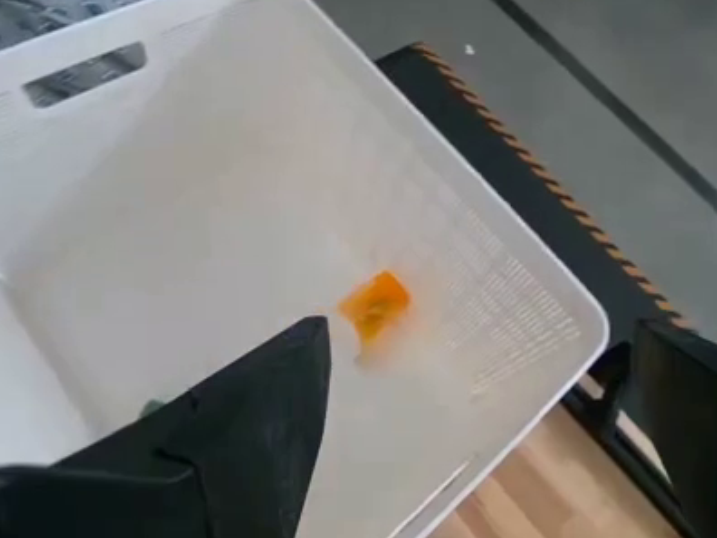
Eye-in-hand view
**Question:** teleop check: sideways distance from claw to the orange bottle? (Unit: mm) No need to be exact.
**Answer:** 67 millimeters to the left.

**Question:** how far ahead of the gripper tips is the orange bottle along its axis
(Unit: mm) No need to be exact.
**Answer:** 379 millimeters.

